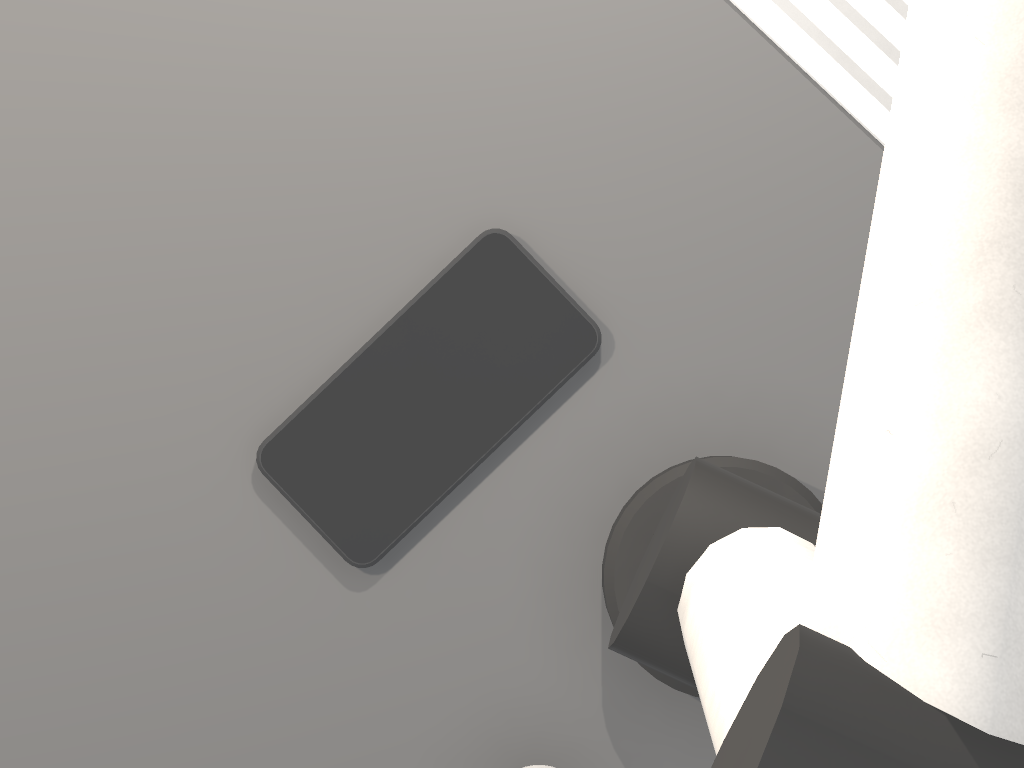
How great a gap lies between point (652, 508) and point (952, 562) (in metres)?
0.665

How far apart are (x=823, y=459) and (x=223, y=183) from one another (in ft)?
0.899

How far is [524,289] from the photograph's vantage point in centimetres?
130.1

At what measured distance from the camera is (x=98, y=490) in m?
1.308

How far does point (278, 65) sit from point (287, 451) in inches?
6.32

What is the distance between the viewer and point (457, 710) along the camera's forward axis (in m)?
1.307

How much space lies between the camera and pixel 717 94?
1.310 meters

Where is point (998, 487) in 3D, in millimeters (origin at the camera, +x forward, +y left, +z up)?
(617, -95, -20)

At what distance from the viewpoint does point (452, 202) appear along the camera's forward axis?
1.309 m

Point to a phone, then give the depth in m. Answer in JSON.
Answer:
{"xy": [428, 398], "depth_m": 1.300}

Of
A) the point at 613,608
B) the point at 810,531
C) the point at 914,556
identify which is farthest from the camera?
the point at 613,608

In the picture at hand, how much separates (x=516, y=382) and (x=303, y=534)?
0.357 feet

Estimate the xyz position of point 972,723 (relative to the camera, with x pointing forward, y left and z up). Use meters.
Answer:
(0.596, -0.087, -0.064)

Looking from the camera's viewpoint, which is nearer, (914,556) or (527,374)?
(914,556)

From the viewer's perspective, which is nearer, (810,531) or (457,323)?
(810,531)

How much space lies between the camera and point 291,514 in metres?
1.308

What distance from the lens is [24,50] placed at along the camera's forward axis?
1.309 metres

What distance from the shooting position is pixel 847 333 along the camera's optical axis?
1309 millimetres
